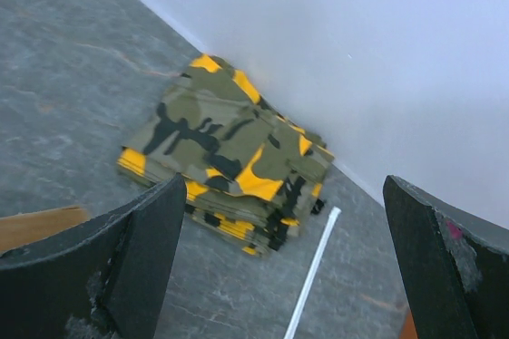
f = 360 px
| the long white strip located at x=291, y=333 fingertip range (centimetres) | 43 |
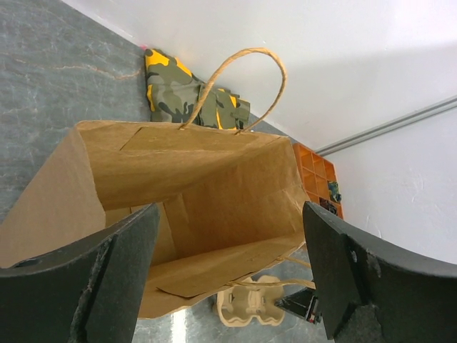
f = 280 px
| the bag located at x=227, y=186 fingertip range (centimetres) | 29 |
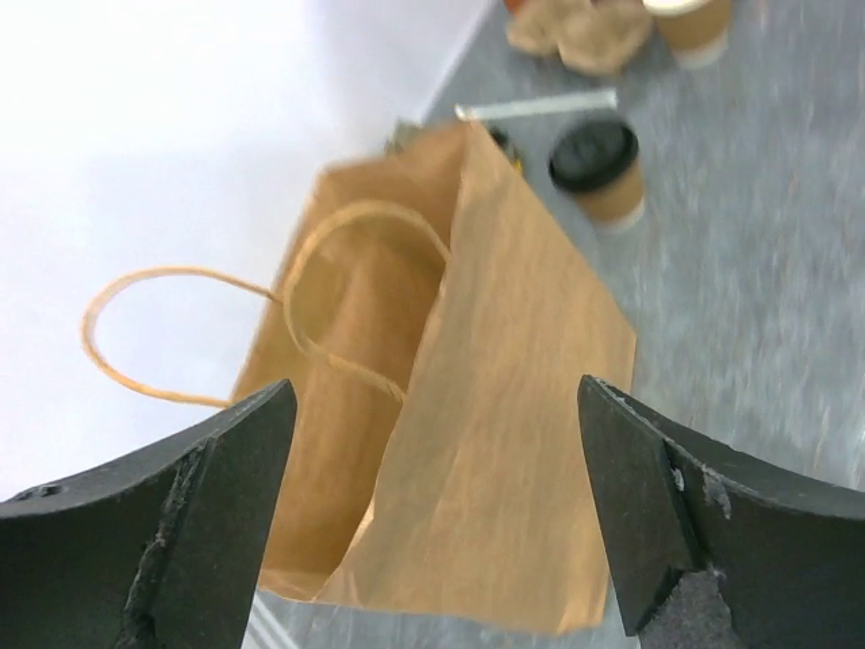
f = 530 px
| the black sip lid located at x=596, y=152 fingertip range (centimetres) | 43 |
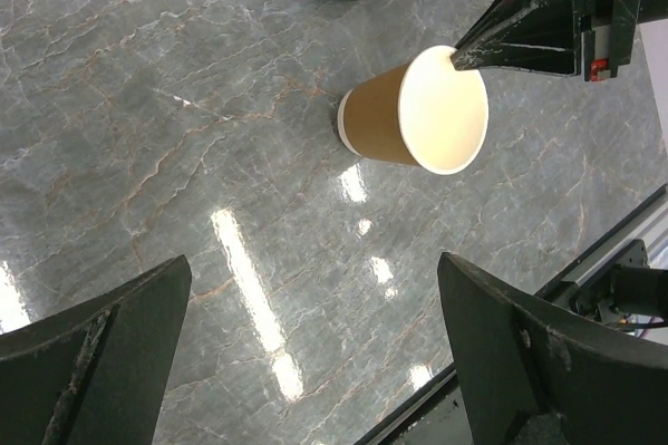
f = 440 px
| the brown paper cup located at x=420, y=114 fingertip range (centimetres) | 19 |
